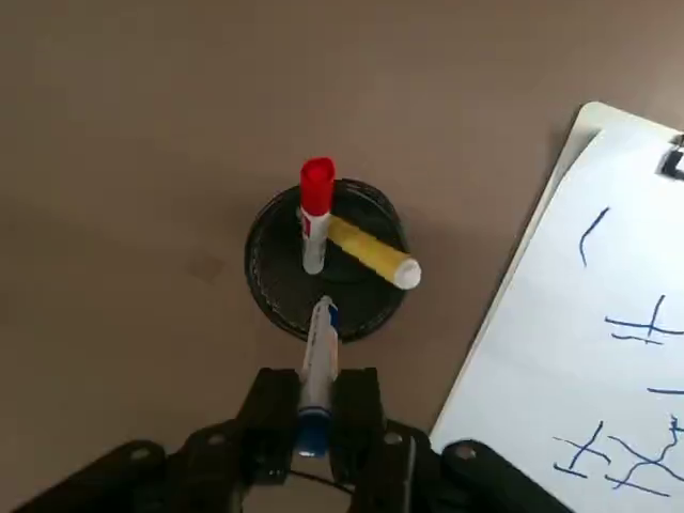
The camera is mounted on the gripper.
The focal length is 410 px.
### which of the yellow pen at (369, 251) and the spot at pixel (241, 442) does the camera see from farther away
the yellow pen at (369, 251)

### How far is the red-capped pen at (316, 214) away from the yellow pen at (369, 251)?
0.034 metres

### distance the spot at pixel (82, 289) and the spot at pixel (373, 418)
0.326 metres

